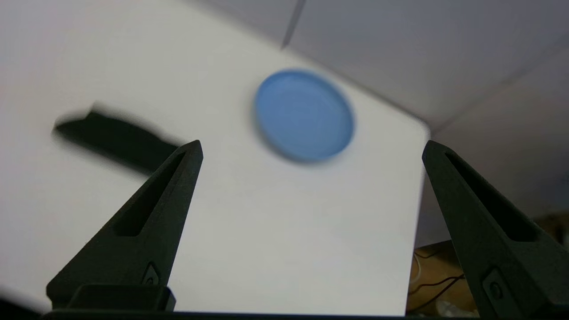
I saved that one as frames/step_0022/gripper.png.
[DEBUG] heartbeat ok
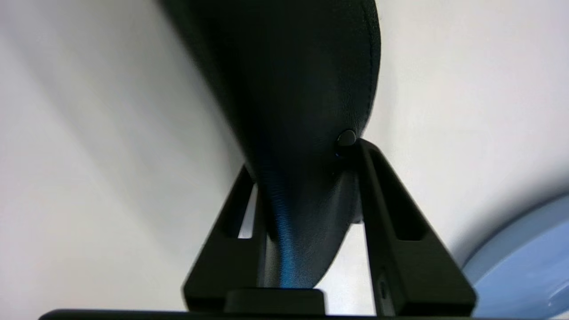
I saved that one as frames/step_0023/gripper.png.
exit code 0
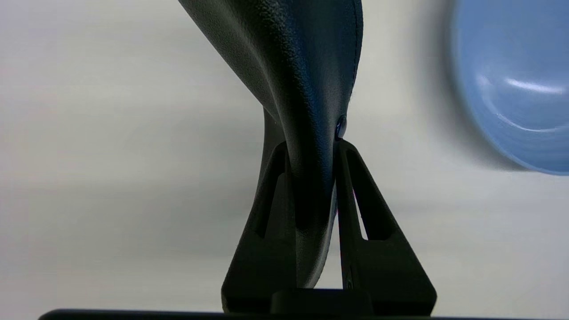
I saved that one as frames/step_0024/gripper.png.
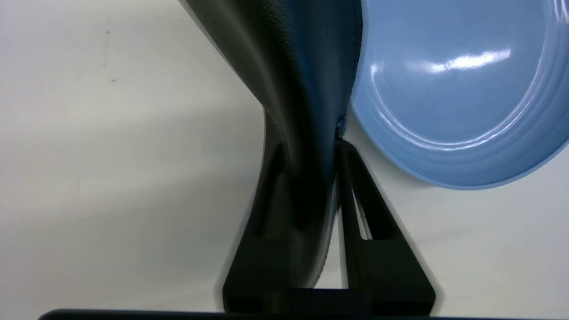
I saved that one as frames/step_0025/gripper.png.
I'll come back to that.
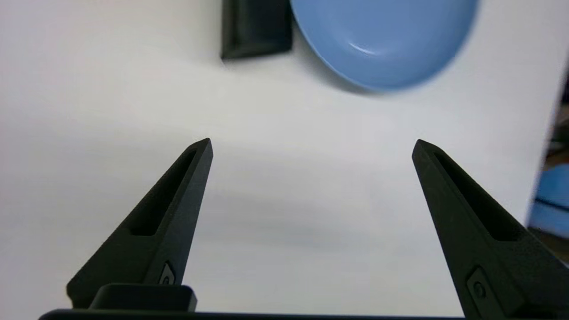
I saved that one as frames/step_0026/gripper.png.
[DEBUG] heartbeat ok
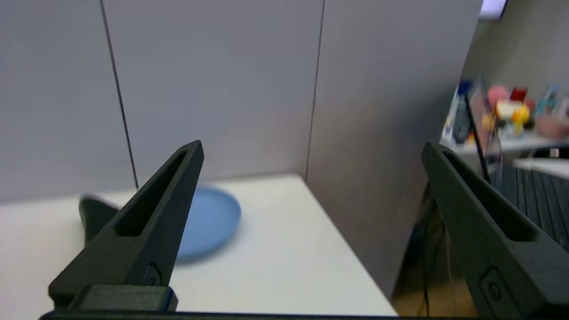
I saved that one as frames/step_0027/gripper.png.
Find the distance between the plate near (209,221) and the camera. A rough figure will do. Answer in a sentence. The camera sees the plate near (209,221) at a depth of 0.55 m.
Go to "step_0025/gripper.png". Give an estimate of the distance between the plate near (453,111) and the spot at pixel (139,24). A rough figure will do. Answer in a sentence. The 3D distance between the plate near (453,111) and the spot at pixel (139,24) comes to 0.24 m.
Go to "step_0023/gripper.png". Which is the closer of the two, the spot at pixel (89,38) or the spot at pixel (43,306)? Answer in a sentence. In the comparison between the spot at pixel (89,38) and the spot at pixel (43,306), the closer to the camera is the spot at pixel (89,38).
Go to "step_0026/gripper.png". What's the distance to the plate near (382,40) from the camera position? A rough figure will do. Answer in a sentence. Measured from the camera, the plate near (382,40) is 0.33 m away.
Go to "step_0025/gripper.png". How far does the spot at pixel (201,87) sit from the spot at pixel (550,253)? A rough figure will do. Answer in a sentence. The real-world distance between the spot at pixel (550,253) and the spot at pixel (201,87) is approximately 0.35 m.
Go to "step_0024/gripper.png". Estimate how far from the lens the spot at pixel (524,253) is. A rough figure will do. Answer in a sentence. The range from the camera to the spot at pixel (524,253) is 0.27 m.
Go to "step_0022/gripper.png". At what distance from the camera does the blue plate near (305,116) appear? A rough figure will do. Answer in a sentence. The z-distance from the camera to the blue plate near (305,116) is 0.56 m.
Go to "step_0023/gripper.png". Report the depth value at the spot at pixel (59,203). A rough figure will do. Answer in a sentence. The camera sees the spot at pixel (59,203) at a depth of 0.15 m.
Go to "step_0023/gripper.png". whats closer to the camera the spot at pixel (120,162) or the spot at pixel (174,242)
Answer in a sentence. Of the spot at pixel (120,162) and the spot at pixel (174,242), the shallower in depth is the spot at pixel (120,162).
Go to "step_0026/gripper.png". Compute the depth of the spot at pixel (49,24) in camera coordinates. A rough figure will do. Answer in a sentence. From the lens, the spot at pixel (49,24) is about 0.25 m away.
